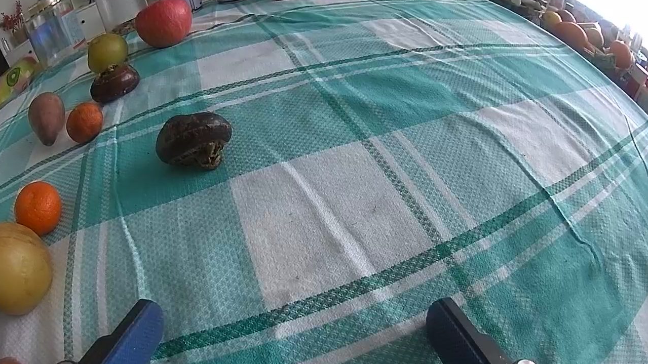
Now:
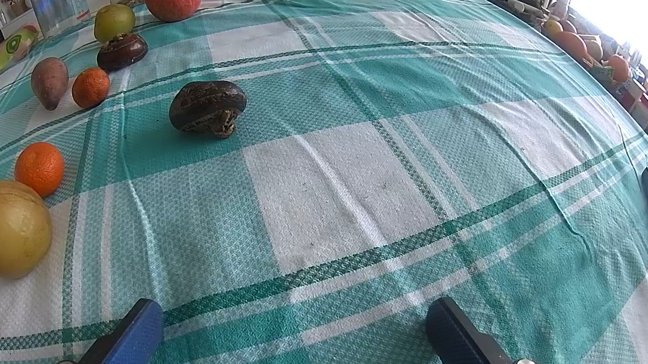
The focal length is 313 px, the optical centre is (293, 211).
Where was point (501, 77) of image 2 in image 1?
[499, 78]
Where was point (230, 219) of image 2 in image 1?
[216, 254]
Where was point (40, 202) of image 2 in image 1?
[39, 242]
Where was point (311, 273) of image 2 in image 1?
[296, 307]
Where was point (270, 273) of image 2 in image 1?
[255, 309]
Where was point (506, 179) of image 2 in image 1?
[506, 191]
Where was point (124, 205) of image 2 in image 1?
[117, 242]
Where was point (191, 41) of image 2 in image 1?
[182, 67]
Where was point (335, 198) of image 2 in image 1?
[322, 227]
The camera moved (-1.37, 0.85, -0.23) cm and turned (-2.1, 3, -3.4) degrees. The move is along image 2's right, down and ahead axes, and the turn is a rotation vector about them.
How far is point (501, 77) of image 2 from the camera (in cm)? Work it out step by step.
Match in image 1: (499, 78)
Lens distortion: too large to triangulate
Depth by eye: about 21.9 cm
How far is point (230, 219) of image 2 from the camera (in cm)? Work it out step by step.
Match in image 1: (216, 254)
Lens distortion: small
Without the rotation = (216, 254) rotated by (2.1, -3, 3.4) degrees = (197, 238)
Parallax in x = 197 - 230 = -33 px
Pixels from centre = 197 - 293 = -96 px
Depth = (focal length * move right - pixels from centre * move ahead) / parallax = (313 * (-1.37) - (-96) * (-0.23)) / (-33) = (-428.81 - 22.08) / (-33) = -450.89 / (-33) = 13.7 cm
